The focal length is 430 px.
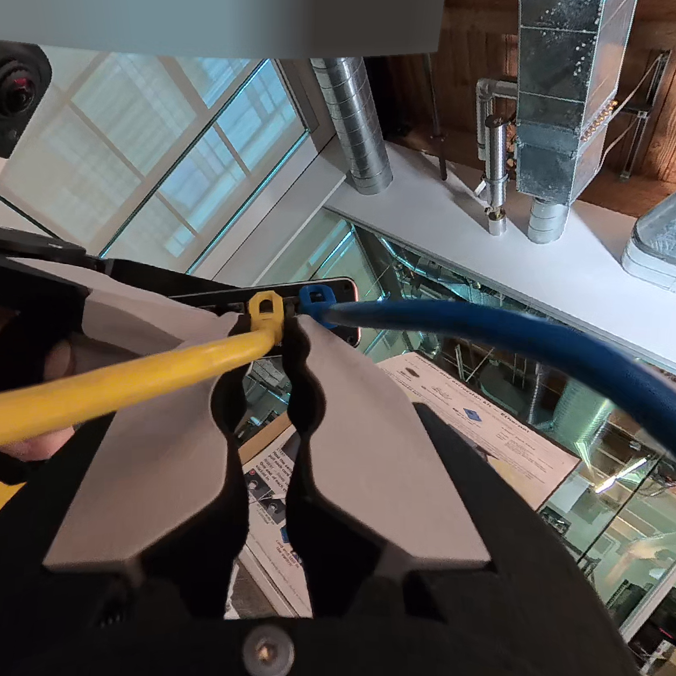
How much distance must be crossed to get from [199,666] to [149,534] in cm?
2.2

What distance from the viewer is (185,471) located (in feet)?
0.244

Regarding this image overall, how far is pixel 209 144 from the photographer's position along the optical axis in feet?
10.533

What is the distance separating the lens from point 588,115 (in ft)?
7.101

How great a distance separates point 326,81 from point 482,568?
3296 mm

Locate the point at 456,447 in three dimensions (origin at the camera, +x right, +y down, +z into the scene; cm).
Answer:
(2.2, 2.1, 8.7)

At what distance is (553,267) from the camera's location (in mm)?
3045

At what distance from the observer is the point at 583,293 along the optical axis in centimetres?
292.3

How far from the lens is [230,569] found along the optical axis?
2.97 inches

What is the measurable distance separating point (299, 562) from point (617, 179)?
3504 mm

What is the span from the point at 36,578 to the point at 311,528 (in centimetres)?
4.1

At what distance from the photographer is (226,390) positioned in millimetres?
97

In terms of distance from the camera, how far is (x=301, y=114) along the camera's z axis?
3.635 m

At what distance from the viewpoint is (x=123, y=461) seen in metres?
0.074

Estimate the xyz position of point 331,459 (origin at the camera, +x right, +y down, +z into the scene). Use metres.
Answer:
(-0.002, 0.023, 0.081)

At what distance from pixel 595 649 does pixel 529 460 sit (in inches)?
23.43

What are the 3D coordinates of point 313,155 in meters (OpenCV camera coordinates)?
(-0.273, -1.638, 3.959)

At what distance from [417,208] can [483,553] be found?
3.692 metres
